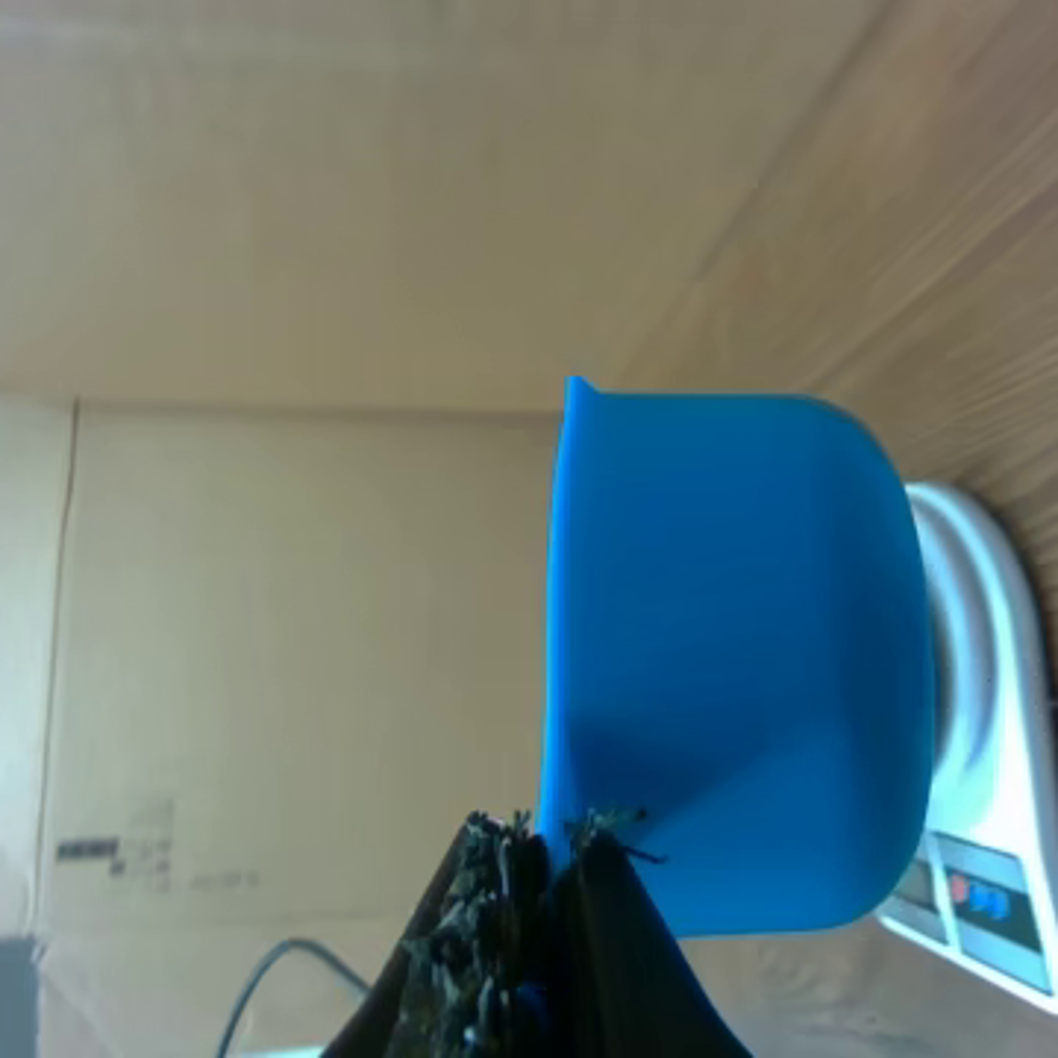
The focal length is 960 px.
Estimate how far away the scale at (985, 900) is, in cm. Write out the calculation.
True span ~ 21.7 cm
Edge pixels: (919, 484), (989, 979)
Span in the image = sqrt((989 - 919)**2 + (979 - 484)**2) = 500 px
Distance from the camera = focal length * true span / span in the image = 960 * 21.7 / 500 = 41.7 cm
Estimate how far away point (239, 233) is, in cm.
70.7
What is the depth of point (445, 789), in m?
1.164
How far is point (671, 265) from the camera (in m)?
0.807
